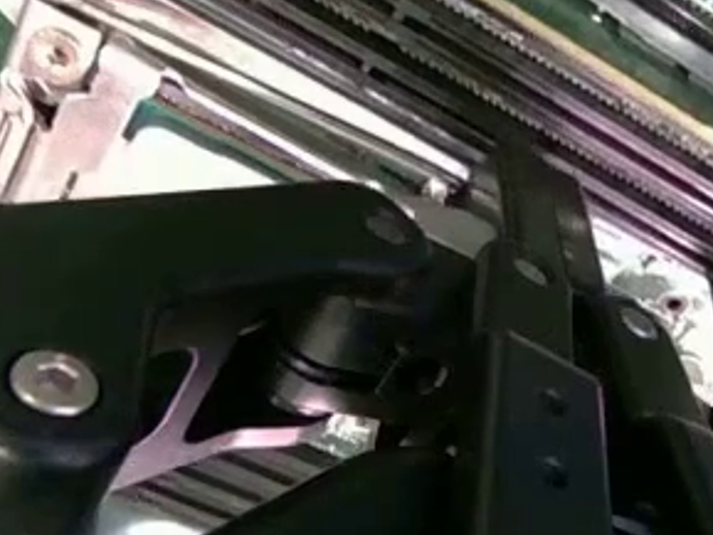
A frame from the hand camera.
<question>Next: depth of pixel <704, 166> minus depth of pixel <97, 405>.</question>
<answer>8.2 centimeters</answer>
